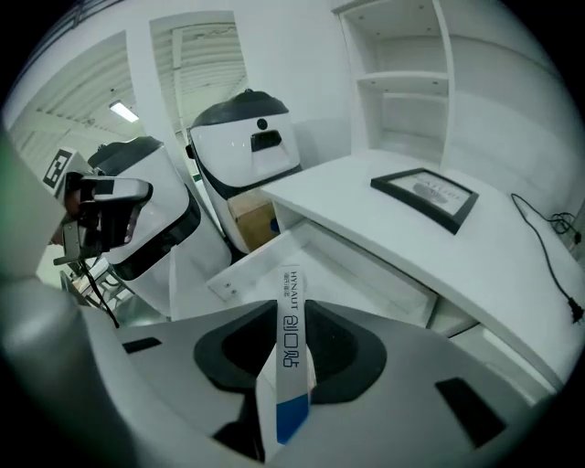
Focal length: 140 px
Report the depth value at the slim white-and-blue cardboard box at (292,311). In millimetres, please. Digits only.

103

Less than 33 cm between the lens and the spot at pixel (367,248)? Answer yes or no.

yes

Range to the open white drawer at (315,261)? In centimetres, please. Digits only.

35.9

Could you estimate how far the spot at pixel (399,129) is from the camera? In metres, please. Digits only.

0.392

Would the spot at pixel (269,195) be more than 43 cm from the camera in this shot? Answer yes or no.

no

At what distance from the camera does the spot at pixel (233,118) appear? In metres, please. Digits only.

0.446

